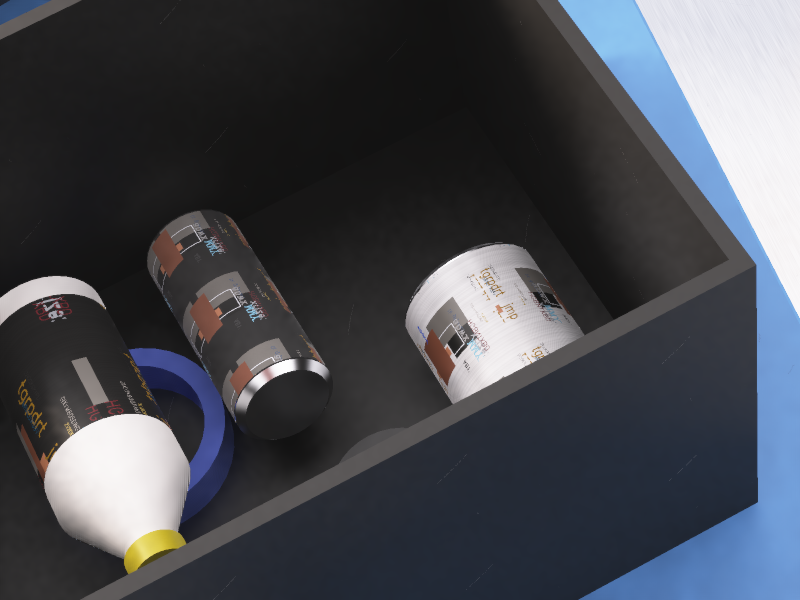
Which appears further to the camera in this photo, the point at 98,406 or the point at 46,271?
the point at 46,271

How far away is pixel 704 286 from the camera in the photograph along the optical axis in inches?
36.90

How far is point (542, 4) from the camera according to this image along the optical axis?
40.42 inches

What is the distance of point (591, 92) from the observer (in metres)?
1.016

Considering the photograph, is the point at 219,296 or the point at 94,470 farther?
the point at 219,296

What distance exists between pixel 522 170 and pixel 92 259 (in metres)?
0.236

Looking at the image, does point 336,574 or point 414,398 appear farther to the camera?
point 414,398

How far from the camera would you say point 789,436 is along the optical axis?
1141 mm

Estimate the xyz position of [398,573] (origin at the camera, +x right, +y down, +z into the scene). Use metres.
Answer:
(-0.001, 0.120, 0.997)

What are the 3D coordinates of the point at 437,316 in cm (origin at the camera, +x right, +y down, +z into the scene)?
(1.9, 0.8, 112.7)

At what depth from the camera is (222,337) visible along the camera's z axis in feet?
3.727

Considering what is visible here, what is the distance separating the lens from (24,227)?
117.0cm

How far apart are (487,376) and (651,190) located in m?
0.148

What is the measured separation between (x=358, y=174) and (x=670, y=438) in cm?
30.6

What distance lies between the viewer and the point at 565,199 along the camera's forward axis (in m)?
1.159

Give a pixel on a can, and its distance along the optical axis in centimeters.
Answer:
(239,325), 113.4 centimeters

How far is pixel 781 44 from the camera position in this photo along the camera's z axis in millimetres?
2098

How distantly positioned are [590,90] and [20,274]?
34.8 centimetres
